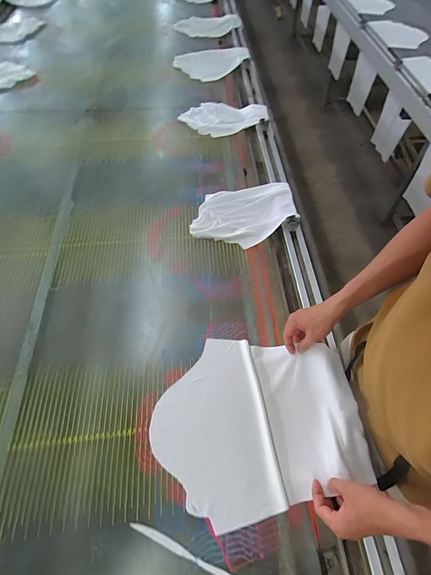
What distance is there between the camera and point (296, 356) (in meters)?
0.60

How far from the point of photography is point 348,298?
0.51 meters

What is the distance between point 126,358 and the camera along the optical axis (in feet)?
2.18

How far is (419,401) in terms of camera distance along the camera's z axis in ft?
0.97

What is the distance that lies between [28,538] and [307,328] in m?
0.60

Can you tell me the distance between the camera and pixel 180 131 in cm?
120.1

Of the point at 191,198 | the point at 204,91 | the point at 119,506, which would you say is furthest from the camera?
the point at 204,91

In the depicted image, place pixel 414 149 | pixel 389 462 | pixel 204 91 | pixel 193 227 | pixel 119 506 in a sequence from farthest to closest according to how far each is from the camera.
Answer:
pixel 414 149 → pixel 204 91 → pixel 193 227 → pixel 119 506 → pixel 389 462

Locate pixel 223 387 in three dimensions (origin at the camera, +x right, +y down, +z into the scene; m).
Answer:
(0.022, 0.219, 0.608)

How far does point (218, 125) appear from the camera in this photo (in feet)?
3.98

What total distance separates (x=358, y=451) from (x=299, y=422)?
11.4cm

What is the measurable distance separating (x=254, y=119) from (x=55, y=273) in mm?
938

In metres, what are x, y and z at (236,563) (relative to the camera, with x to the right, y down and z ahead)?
(0.037, 0.448, 0.435)

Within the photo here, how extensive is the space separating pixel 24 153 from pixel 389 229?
2.08 meters

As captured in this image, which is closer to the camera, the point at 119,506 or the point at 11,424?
the point at 119,506

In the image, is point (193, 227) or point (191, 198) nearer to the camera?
point (193, 227)

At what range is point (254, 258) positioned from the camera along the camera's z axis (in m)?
0.81

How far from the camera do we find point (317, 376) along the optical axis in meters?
0.56

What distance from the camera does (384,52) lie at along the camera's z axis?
5.933 ft

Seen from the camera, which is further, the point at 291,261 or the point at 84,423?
the point at 291,261

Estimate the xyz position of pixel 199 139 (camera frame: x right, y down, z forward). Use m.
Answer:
(-0.047, -0.562, 1.179)

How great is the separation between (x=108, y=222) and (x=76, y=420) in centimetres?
55.4

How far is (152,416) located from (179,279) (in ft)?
1.10
